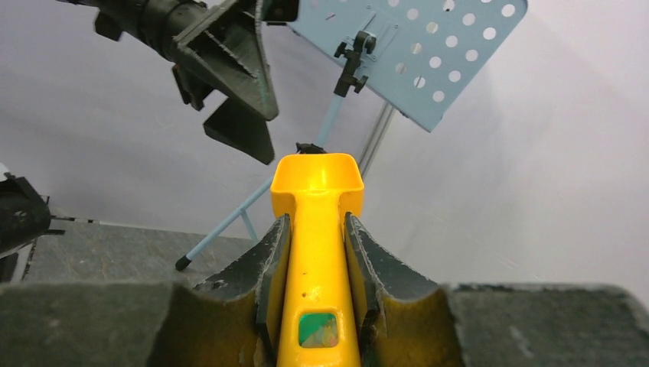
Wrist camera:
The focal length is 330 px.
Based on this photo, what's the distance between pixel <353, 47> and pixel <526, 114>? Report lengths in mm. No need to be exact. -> I get 396 millimetres.
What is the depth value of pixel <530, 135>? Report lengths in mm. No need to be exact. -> Depth: 680 millimetres.
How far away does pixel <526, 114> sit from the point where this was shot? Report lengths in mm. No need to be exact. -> 694 millimetres, roughly.
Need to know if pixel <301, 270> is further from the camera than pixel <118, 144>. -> nope
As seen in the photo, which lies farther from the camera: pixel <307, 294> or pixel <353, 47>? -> Pixel <353, 47> is further away.
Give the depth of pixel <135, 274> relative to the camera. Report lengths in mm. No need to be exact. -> Looks like 540 millimetres.
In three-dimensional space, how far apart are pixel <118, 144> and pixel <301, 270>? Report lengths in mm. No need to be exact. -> Roughly 696 millimetres.
